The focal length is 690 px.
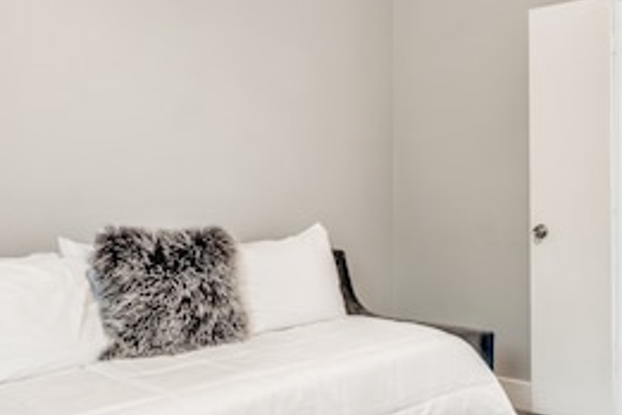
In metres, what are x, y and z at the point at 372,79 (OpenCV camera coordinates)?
(0.38, -0.75, 4.06)

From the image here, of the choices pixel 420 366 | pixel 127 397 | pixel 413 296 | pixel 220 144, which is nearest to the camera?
pixel 127 397

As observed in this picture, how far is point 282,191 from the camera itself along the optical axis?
11.7 ft

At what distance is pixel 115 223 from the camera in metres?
2.91

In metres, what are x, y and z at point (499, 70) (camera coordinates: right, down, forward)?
(1.04, -0.75, 3.69)

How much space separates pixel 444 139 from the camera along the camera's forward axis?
3944 millimetres

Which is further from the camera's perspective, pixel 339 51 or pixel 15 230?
pixel 339 51

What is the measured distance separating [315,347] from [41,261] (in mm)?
962

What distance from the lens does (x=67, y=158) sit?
2772 mm

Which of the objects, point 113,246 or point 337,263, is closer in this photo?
point 113,246

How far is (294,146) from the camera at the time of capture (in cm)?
363

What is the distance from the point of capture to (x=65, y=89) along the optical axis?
276 centimetres

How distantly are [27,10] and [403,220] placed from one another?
2.33 m

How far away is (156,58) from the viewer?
3.05 metres

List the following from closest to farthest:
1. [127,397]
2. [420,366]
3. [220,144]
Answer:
[127,397] < [420,366] < [220,144]

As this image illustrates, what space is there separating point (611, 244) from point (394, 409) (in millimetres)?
1437

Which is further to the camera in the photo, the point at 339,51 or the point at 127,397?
the point at 339,51

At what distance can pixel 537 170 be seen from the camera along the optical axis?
3.38 m

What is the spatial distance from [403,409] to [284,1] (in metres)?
2.17

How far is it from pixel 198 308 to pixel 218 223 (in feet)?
2.65

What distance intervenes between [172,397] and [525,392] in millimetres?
2280

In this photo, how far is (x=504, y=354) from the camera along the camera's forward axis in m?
3.69

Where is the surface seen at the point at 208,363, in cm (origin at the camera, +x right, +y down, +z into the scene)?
(-32, 50, 228)
